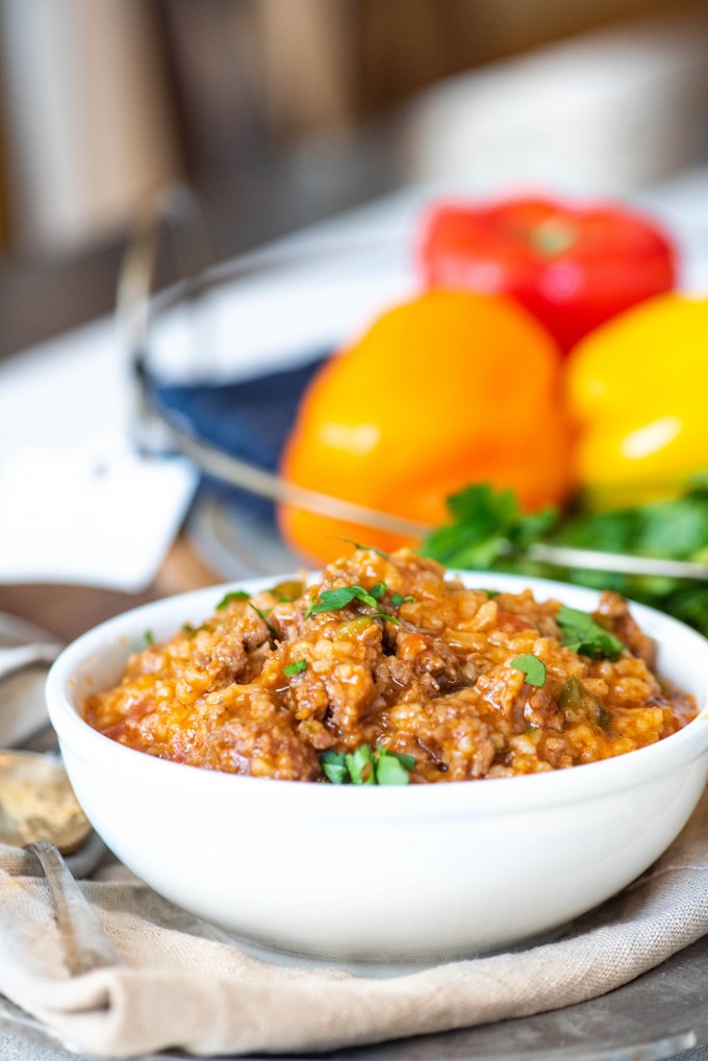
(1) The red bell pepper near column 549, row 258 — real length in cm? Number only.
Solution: 9.3
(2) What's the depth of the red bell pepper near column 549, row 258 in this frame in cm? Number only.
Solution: 69.8
